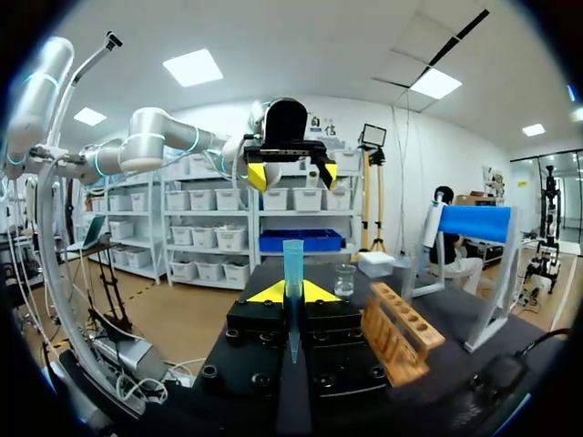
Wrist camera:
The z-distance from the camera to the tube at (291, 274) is 3.7in.
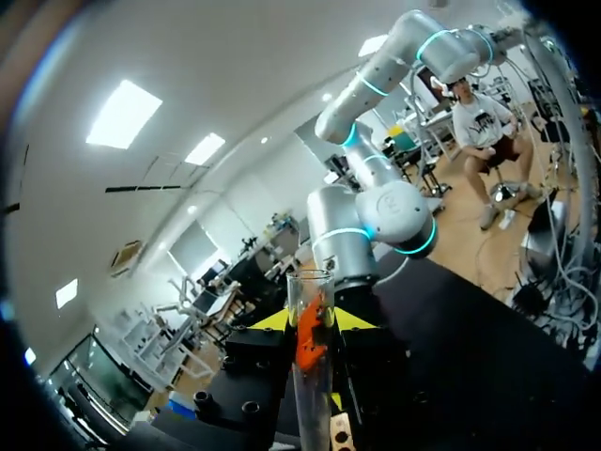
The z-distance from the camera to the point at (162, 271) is 182.2in.
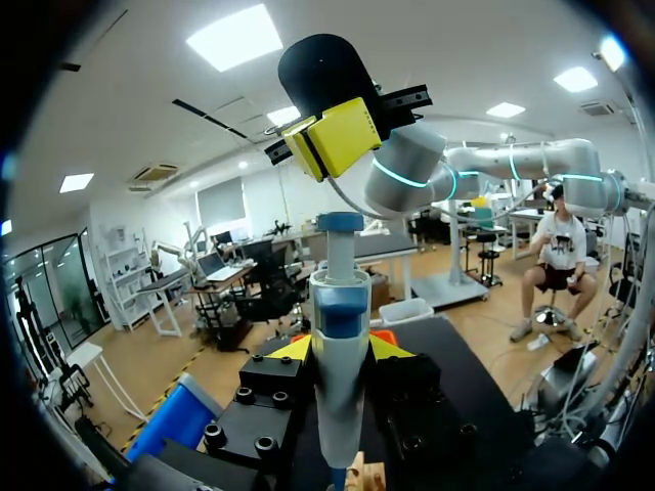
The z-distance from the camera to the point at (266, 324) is 96.0in.
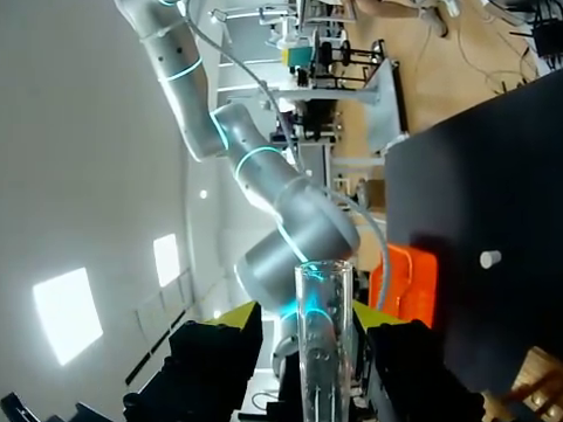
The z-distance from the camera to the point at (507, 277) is 8.1in.
